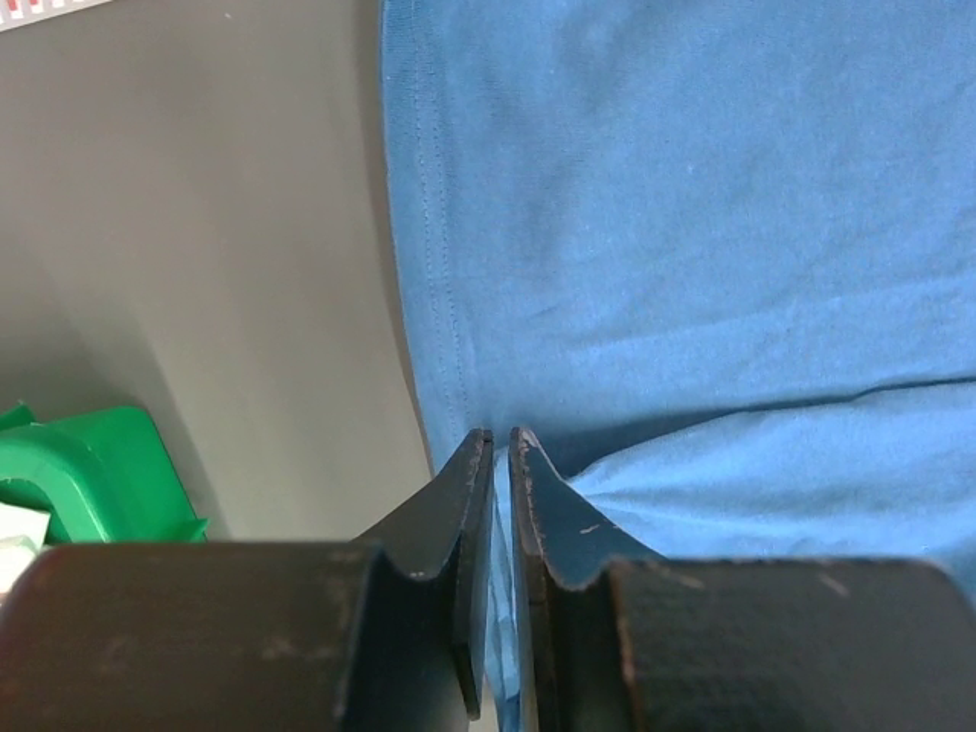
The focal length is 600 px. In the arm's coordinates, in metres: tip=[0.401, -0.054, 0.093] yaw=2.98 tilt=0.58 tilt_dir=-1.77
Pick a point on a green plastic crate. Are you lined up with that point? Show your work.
Green plastic crate: at (96, 468)
Going straight down, the gripper lands at: (497, 363)
Gap right in the image ~ -0.116 m
Gap up in the image ~ -0.014 m
Image right, in the arm's axes = (cos(yaw), sin(yaw)) = (cos(2.98), sin(2.98)) = (-0.987, 0.161)
Image up, in the arm's axes = (-sin(yaw), cos(yaw)) = (-0.161, -0.987)
Move = gap right * image right + gap up * image up = -0.116 * (-0.987, 0.161) + (-0.014) * (-0.161, -0.987) = (0.117, -0.005) m
Target = tip + move = (0.401, -0.054) + (0.117, -0.005) = (0.518, -0.059) m
Length of the move = sqrt(0.117**2 + (-0.005)**2) = 0.117 m
Lined up (within 0.02 m)? 0.117 >= 0.02, so no
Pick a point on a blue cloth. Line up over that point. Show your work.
Blue cloth: at (687, 220)
Going straight down, the gripper lands at: (497, 363)
Gap right in the image ~ 0.066 m
Gap up in the image ~ 0.050 m
Image right, in the arm's axes = (cos(yaw), sin(yaw)) = (cos(2.98), sin(2.98)) = (-0.987, 0.161)
Image up, in the arm's axes = (-sin(yaw), cos(yaw)) = (-0.161, -0.987)
Move = gap right * image right + gap up * image up = 0.066 * (-0.987, 0.161) + 0.050 * (-0.161, -0.987) = (-0.073, -0.039) m
Target = tip + move = (0.401, -0.054) + (-0.073, -0.039) = (0.328, -0.093) m
Length of the move = sqrt((-0.073)**2 + (-0.039)**2) = 0.083 m
Already lined up (within 0.02 m)? 0.083 >= 0.02, so no
